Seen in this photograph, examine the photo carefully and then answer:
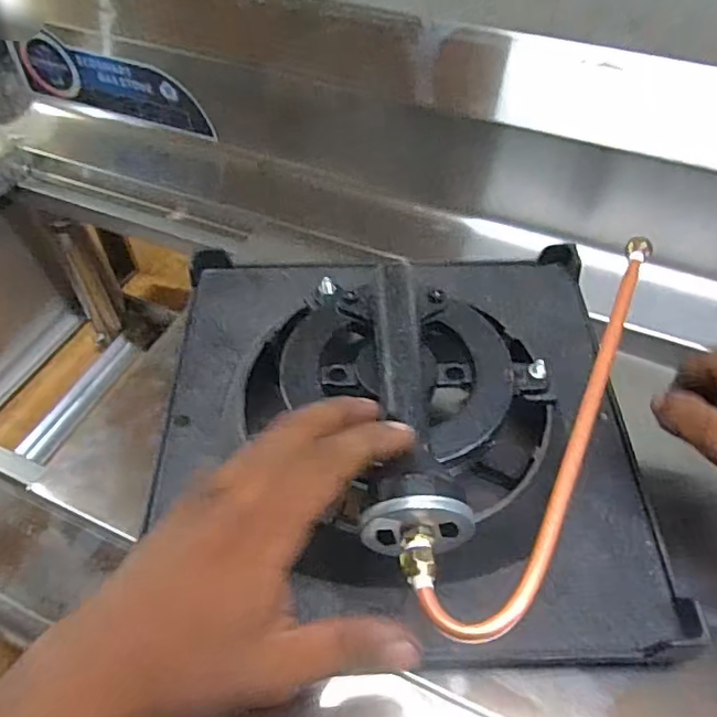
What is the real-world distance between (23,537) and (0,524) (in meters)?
0.018

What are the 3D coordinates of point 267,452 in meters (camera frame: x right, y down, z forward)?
(-0.039, 0.040, 0.263)

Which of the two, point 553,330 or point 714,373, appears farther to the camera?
point 553,330

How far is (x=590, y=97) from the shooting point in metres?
0.454

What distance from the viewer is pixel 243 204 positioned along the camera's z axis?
1.924ft

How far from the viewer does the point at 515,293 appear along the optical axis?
478mm

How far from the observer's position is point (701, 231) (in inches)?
20.86

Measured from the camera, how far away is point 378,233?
54.9 centimetres

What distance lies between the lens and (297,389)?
356 mm

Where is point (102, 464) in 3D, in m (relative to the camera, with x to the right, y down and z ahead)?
(-0.166, 0.069, 0.403)

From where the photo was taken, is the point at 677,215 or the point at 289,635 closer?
the point at 289,635

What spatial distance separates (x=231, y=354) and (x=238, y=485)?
0.206 m

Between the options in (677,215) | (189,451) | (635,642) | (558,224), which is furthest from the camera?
(558,224)

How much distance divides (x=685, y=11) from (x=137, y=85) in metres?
0.852

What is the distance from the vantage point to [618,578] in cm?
33.5

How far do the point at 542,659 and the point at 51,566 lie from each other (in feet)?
0.918

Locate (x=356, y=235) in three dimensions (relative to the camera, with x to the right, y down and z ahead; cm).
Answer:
(-0.1, -10.8, 55.1)

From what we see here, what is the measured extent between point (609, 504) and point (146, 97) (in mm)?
554

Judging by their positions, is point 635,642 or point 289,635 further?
point 635,642

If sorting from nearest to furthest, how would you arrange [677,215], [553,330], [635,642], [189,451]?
1. [635,642]
2. [189,451]
3. [553,330]
4. [677,215]

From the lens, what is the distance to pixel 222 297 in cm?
47.5

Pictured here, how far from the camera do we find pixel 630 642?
31.2 centimetres

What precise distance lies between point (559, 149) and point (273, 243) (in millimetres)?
273
